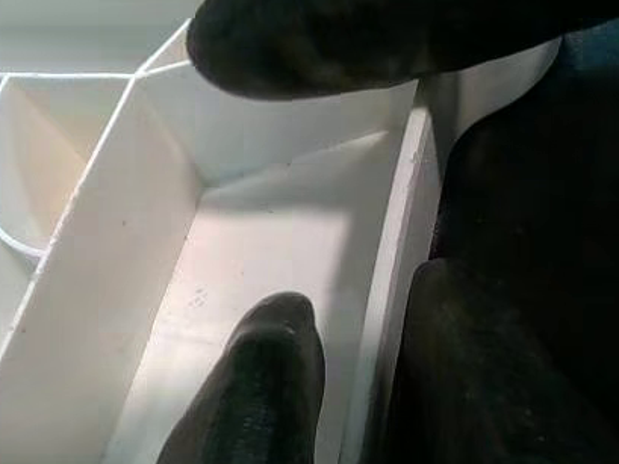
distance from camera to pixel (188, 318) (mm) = 135
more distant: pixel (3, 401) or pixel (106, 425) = pixel (106, 425)
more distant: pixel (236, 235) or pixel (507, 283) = pixel (236, 235)
